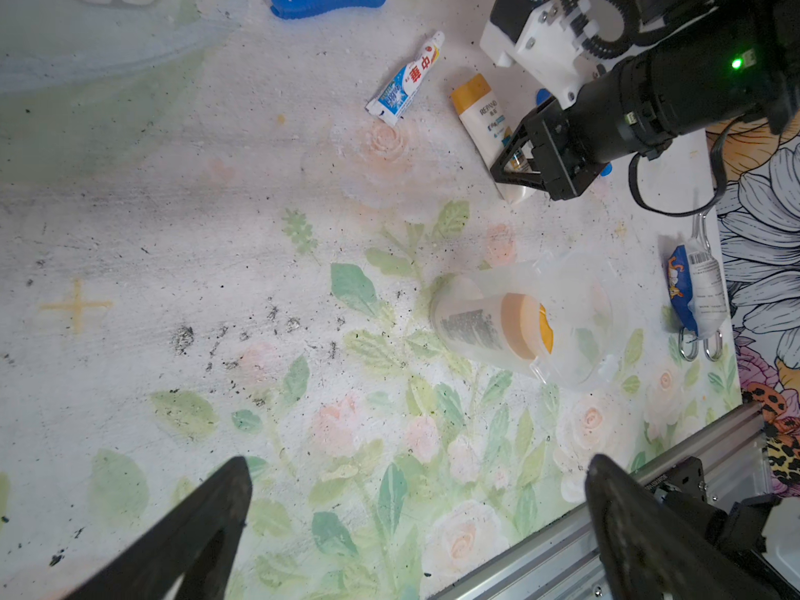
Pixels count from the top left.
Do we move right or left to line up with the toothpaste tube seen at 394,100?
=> left
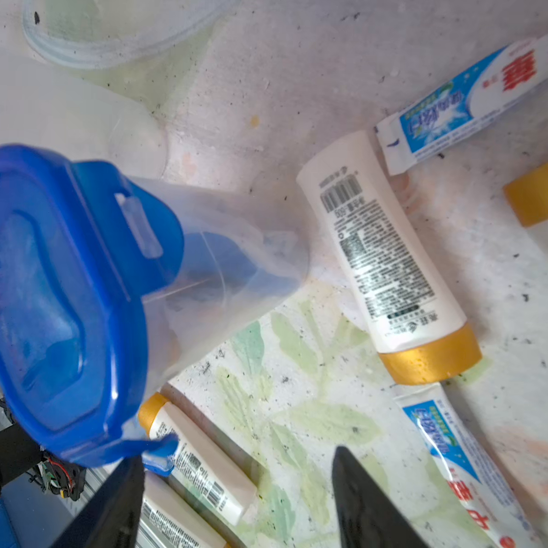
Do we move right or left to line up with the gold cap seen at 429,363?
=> right
